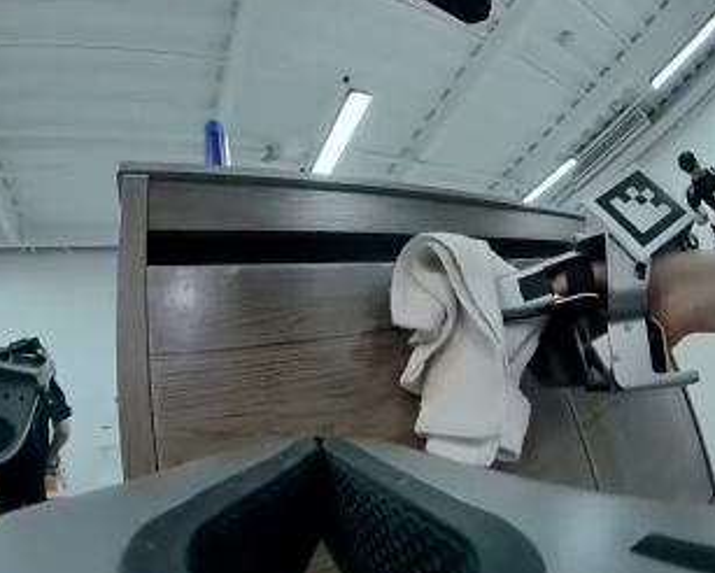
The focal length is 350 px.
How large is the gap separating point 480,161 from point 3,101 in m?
4.657

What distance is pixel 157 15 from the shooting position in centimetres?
160.6

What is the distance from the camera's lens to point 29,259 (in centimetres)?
263.9

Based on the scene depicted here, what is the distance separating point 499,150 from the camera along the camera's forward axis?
3.897 metres

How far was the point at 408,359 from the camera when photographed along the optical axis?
270mm

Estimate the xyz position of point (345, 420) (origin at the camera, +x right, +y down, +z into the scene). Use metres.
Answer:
(-0.007, 0.088, 0.225)

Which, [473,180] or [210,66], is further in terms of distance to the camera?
[473,180]

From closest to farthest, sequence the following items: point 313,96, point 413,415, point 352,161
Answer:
point 413,415 → point 313,96 → point 352,161

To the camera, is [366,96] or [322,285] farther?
[366,96]

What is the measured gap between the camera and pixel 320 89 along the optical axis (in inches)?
100.57

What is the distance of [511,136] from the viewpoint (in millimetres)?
3720

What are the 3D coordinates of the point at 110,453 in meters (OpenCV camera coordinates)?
(-1.947, 1.385, 2.296)

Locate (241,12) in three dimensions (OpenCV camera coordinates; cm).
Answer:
(-65.4, -162.6, 166.8)

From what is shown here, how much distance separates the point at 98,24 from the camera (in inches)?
58.51

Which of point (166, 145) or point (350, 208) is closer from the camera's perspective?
point (350, 208)

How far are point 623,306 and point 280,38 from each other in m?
2.610

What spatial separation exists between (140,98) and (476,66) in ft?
8.912

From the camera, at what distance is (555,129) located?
148.69 inches

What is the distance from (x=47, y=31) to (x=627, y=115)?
5696 millimetres

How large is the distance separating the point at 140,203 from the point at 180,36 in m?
2.410

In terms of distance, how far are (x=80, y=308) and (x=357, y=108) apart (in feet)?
10.009

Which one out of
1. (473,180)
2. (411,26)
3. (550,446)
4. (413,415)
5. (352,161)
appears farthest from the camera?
(473,180)

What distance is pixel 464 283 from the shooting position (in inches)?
9.58
